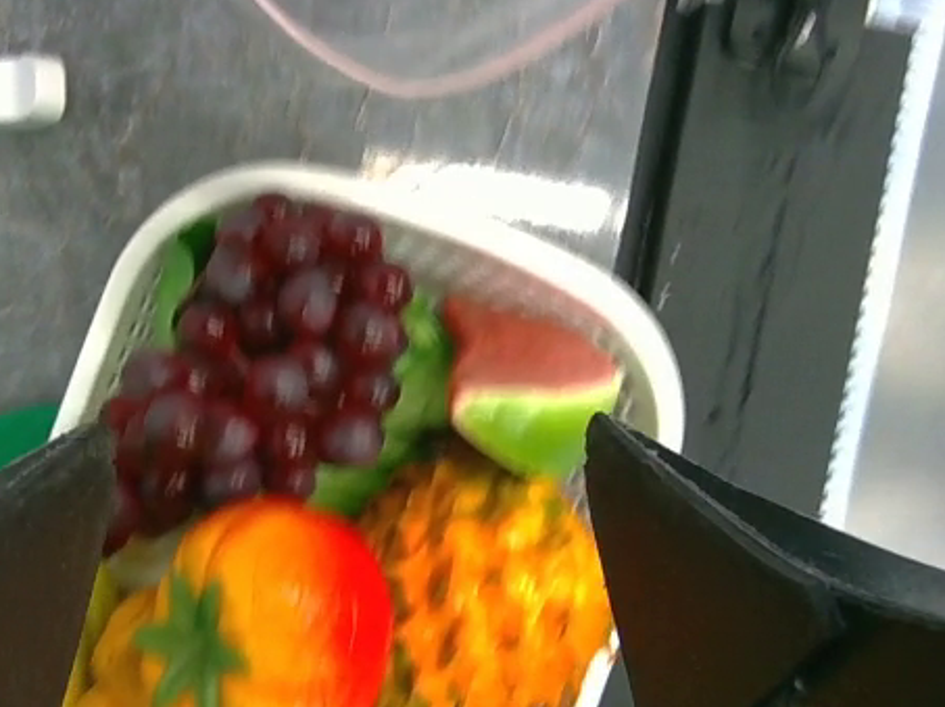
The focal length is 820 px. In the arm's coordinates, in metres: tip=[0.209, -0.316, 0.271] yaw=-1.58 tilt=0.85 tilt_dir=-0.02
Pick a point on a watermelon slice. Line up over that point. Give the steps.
Watermelon slice: pixel (532, 382)
Going straight down, the gripper lands at: (345, 381)
Gap right in the picture ≈ 0.064 m
Gap up in the picture ≈ 0.000 m
Picture right, in the arm's axes = (cos(yaw), sin(yaw)) = (cos(-1.58), sin(-1.58)) = (-0.009, -1.000)
Picture up, in the arm's axes = (-sin(yaw), cos(yaw)) = (1.000, -0.009)
Move = gap right * picture right + gap up * picture up = 0.064 * (-0.009, -1.000) + 0.000 * (1.000, -0.009) = (-0.001, -0.064) m
New position = tip + move = (0.209, -0.316) + (-0.001, -0.064) = (0.208, -0.380) m
Distance to move = sqrt((-0.001)^2 + (-0.064)^2) = 0.064 m
Lined up already (within 0.02 m)? 0.064 >= 0.02, so no
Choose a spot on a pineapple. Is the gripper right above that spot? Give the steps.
Pineapple: pixel (491, 559)
Going straight down, the gripper lands at: (345, 381)
Gap right in the picture ≈ 0.050 m
Gap up in the picture ≈ -0.060 m
Picture right, in the arm's axes = (cos(yaw), sin(yaw)) = (cos(-1.58), sin(-1.58)) = (-0.009, -1.000)
Picture up, in the arm's axes = (-sin(yaw), cos(yaw)) = (1.000, -0.009)
Move = gap right * picture right + gap up * picture up = 0.050 * (-0.009, -1.000) + (-0.060) * (1.000, -0.009) = (-0.060, -0.049) m
New position = tip + move = (0.209, -0.316) + (-0.060, -0.049) = (0.149, -0.365) m
Distance to move = sqrt((-0.060)^2 + (-0.049)^2) = 0.077 m
Lined up (within 0.02 m)? 0.077 >= 0.02, so no
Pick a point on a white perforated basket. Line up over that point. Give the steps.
White perforated basket: pixel (453, 249)
Going straight down, the gripper lands at: (345, 381)
Gap right in the picture ≈ 0.045 m
Gap up in the picture ≈ 0.049 m
Picture right, in the arm's axes = (cos(yaw), sin(yaw)) = (cos(-1.58), sin(-1.58)) = (-0.009, -1.000)
Picture up, in the arm's axes = (-sin(yaw), cos(yaw)) = (1.000, -0.009)
Move = gap right * picture right + gap up * picture up = 0.045 * (-0.009, -1.000) + 0.049 * (1.000, -0.009) = (0.049, -0.045) m
New position = tip + move = (0.209, -0.316) + (0.049, -0.045) = (0.258, -0.361) m
Distance to move = sqrt(0.049^2 + (-0.045)^2) = 0.067 m
Lined up already (within 0.02 m)? 0.067 >= 0.02, so no
